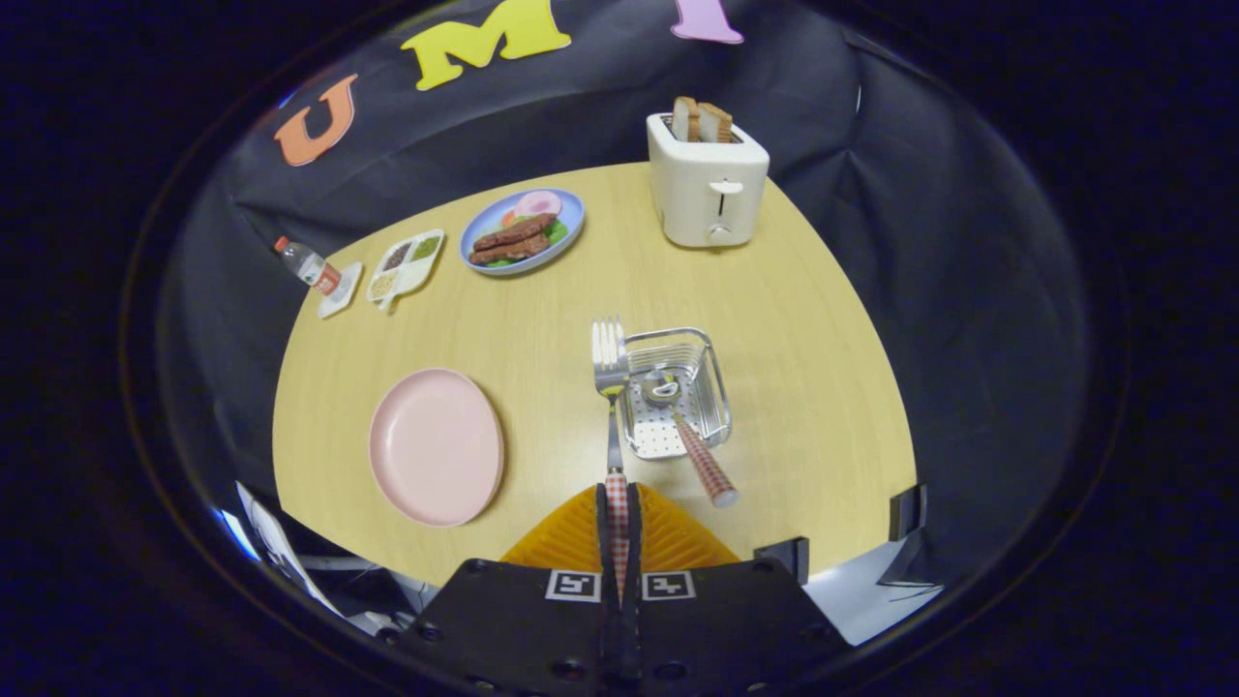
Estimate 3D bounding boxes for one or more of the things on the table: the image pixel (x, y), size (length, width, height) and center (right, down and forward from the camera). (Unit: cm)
- pink plate: [436, 449]; [22.7, 20.7, 2.9]; [-23.2, 13.7, 30.7] cm

